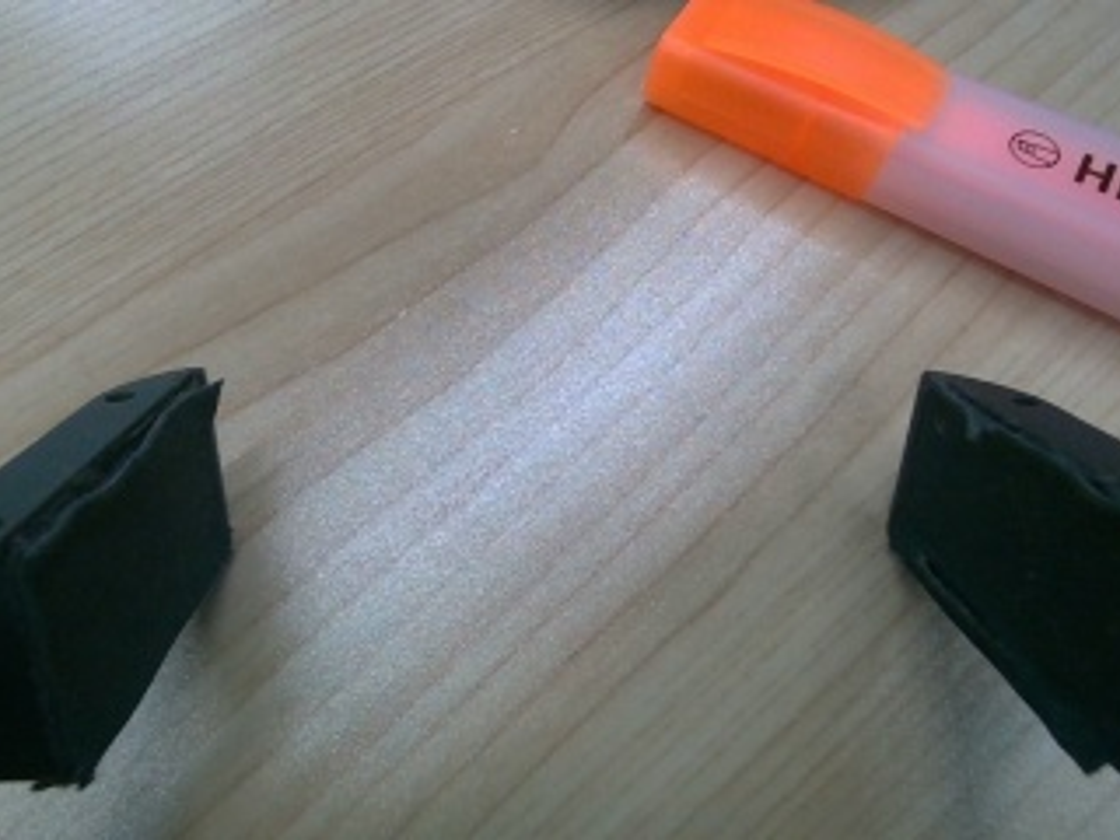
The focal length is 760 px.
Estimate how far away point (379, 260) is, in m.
0.12
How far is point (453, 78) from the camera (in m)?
0.13
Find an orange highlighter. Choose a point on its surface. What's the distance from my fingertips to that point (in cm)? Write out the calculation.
Where the fingertips would meet: at (579, 433), depth ~ 11.2 cm
Orange highlighter: at (1100, 218), depth ~ 10.4 cm
Ahead = object depth - fingertip depth = 10.4 - 11.2 = -0.8 cm
Right of the fingertips ~ 7.2 cm
Down from the fingertips ~ -3.0 cm
Distance = sqrt(ahead**2 + right**2 + down**2) = sqrt((-0.8)**2 + 7.2**2 + (-3.0)**2) = 7.8 cm
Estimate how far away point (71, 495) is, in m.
0.07
